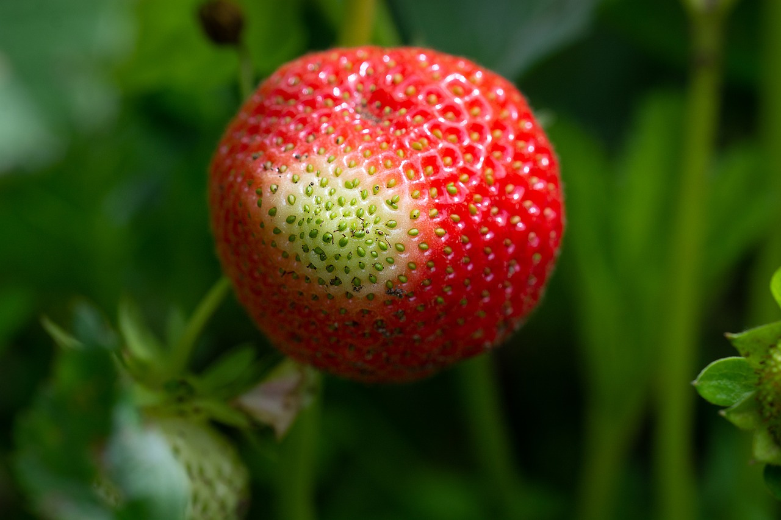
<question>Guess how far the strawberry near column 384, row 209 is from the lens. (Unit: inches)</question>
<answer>4.7</answer>
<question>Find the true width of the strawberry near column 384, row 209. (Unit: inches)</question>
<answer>1.3</answer>
